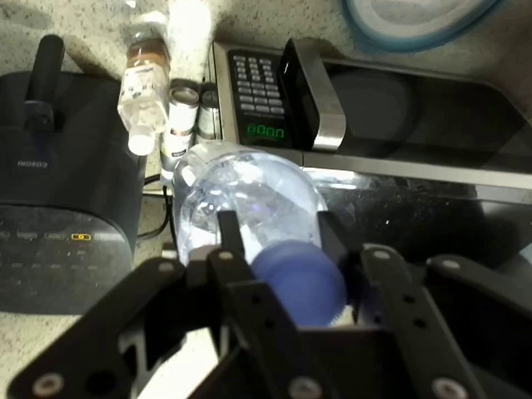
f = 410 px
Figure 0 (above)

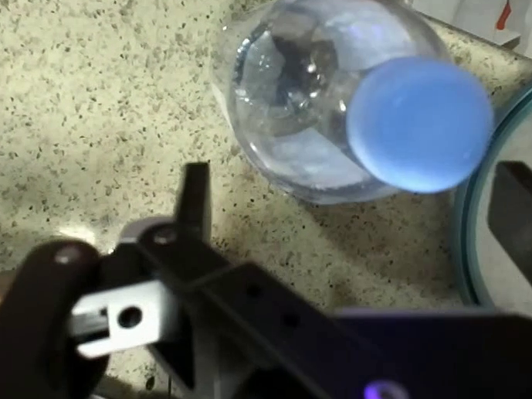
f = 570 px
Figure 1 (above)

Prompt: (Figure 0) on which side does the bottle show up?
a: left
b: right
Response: a

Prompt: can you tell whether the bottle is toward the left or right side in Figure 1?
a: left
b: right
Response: b

